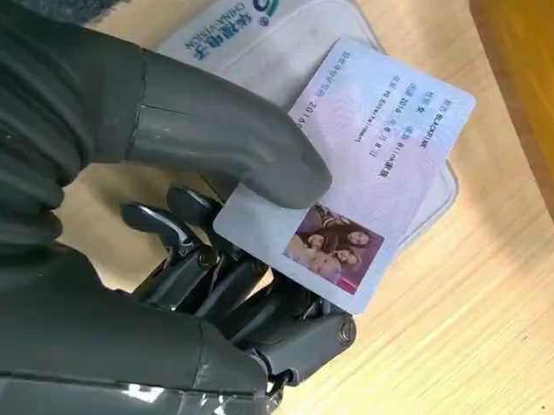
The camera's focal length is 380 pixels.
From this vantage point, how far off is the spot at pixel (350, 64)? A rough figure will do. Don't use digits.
one hundred fifty-four millimetres

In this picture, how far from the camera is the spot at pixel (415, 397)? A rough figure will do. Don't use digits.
two hundred twenty millimetres

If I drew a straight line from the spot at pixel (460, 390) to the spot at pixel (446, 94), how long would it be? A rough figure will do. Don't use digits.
one hundred eighty-six millimetres

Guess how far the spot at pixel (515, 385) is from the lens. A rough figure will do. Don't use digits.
two hundred twenty-nine millimetres

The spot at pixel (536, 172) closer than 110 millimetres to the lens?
no

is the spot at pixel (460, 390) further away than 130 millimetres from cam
yes

